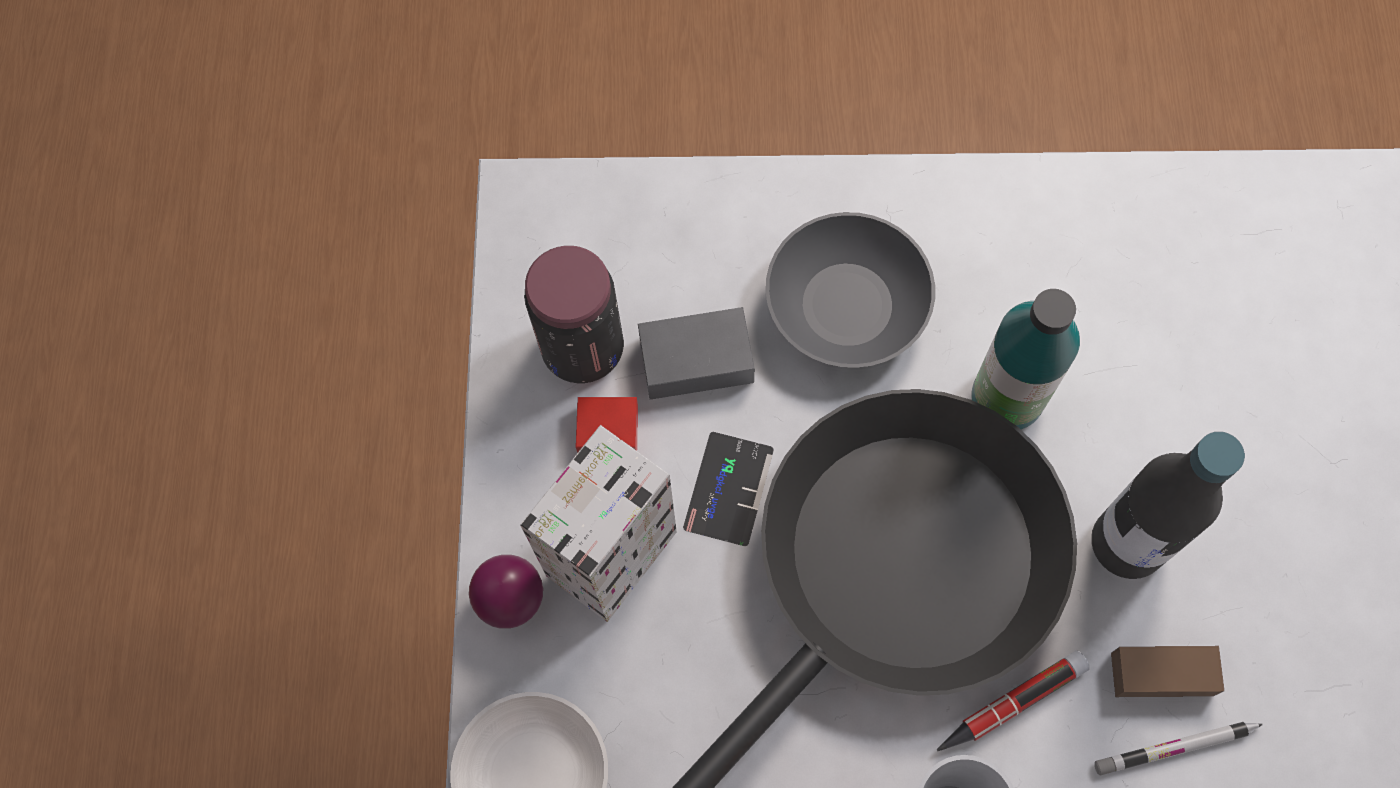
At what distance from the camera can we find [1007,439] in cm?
116.5

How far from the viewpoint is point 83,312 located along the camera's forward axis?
2212mm

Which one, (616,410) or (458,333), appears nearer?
(616,410)

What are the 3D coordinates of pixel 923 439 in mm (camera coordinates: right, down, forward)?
(181, 37, 1198)

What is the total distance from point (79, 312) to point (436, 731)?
2.756ft

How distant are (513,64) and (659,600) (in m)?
1.392

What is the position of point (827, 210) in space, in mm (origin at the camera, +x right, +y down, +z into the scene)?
(110, -158, 1274)

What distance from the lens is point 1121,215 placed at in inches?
49.91

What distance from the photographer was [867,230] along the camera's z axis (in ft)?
4.062

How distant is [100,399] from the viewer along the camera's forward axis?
216.4 centimetres

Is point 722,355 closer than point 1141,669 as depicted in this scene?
No

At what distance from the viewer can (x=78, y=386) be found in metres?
2.171

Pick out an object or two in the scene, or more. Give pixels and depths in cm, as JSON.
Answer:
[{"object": "bottle", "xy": [1028, 357], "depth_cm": 107.5}, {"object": "marker", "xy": [1018, 699], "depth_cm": 111.3}]

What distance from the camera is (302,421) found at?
7.044ft

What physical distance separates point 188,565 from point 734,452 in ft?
3.828

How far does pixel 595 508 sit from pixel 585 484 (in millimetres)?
19

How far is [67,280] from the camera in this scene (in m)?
2.230
